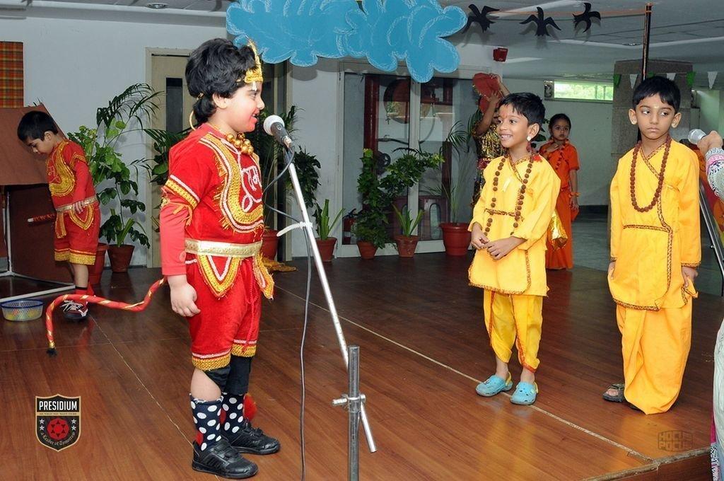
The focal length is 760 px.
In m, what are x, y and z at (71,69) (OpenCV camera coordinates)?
(-2.53, -1.49, 6.66)

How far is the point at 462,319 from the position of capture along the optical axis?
4.98m

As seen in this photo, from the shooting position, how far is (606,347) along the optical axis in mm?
4289

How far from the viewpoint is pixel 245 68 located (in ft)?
7.90

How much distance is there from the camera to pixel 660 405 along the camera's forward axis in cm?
320

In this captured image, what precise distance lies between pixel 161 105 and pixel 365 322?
333 centimetres

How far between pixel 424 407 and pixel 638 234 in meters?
1.15

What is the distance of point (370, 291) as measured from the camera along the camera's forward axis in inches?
232

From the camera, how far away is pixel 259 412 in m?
3.19

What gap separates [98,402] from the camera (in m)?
3.27

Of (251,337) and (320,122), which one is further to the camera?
(320,122)

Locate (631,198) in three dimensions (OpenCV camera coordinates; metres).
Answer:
(1.12, -0.18, 3.19)

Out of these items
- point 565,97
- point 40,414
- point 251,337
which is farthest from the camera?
point 565,97

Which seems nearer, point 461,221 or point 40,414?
point 40,414

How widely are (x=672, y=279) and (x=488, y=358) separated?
3.98ft

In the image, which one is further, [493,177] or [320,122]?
[320,122]

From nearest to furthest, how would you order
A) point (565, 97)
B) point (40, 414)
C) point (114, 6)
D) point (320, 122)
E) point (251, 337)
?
1. point (251, 337)
2. point (40, 414)
3. point (114, 6)
4. point (320, 122)
5. point (565, 97)

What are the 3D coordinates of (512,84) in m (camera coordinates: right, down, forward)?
(2.81, -2.90, 14.23)

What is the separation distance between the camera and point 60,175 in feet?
15.5

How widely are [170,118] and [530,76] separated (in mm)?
8379

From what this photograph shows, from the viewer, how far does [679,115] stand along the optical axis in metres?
3.24

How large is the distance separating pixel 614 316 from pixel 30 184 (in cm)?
417

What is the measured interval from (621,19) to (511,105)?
4220 millimetres
